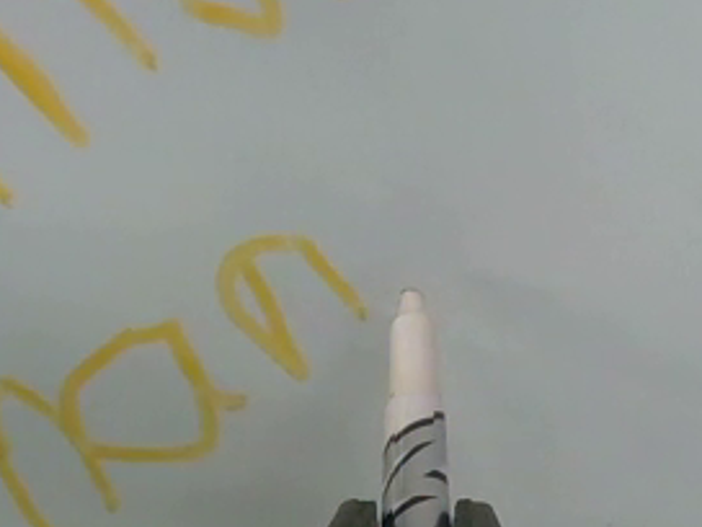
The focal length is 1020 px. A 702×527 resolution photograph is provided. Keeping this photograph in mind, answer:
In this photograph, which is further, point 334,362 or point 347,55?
point 334,362

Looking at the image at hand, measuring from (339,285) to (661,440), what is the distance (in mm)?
85

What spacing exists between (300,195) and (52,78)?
48 mm

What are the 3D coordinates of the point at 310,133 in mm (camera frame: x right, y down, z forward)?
(-7, -24, 196)

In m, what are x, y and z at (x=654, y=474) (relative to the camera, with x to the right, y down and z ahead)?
(0.072, 0.050, 0.231)

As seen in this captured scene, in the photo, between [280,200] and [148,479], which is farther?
[148,479]

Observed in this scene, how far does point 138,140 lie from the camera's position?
19.5 centimetres

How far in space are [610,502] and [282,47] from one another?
0.419 ft

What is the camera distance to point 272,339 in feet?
0.695

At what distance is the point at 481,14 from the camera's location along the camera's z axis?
189 millimetres

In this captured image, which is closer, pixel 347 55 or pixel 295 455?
pixel 347 55

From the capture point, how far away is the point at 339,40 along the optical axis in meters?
0.190

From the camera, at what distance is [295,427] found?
0.220m

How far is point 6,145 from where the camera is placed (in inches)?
7.65

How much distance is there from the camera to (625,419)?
0.224 metres

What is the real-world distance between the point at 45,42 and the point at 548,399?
12.2 centimetres

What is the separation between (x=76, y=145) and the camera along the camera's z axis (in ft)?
0.639

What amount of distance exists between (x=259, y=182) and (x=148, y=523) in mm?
83

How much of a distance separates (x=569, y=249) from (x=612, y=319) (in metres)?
0.020

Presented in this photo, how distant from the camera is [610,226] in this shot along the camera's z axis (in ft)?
0.676

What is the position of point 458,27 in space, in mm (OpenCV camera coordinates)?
(20, -42, 190)
